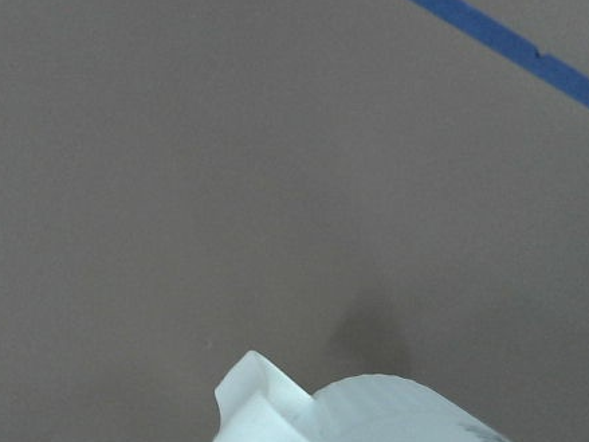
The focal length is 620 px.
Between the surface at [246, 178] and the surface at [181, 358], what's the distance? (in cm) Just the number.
7.6

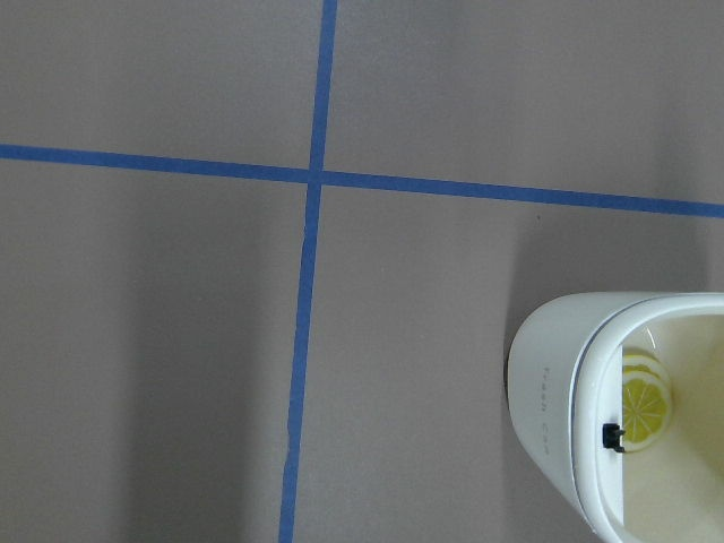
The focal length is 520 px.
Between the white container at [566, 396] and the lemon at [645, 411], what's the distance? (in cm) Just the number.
14.9

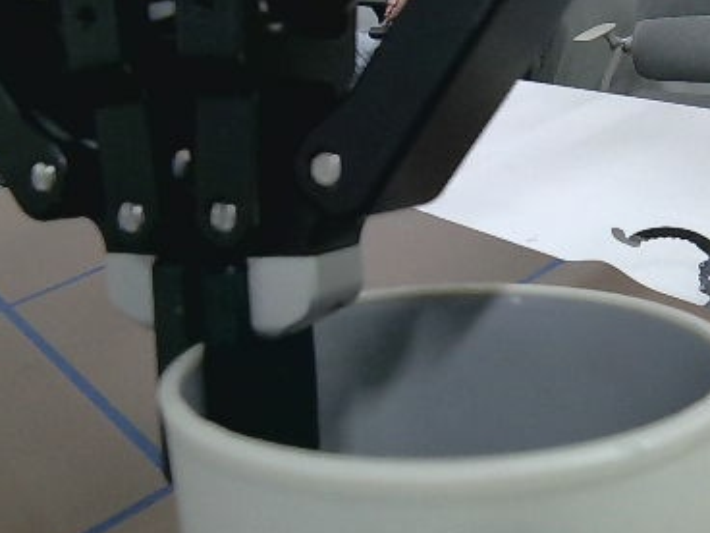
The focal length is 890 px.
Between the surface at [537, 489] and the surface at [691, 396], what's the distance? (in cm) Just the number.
5.8

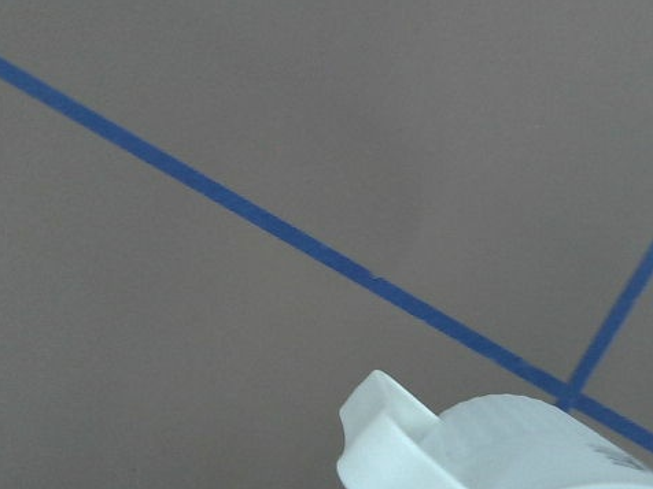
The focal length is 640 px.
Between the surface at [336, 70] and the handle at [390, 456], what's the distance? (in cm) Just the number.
27.0

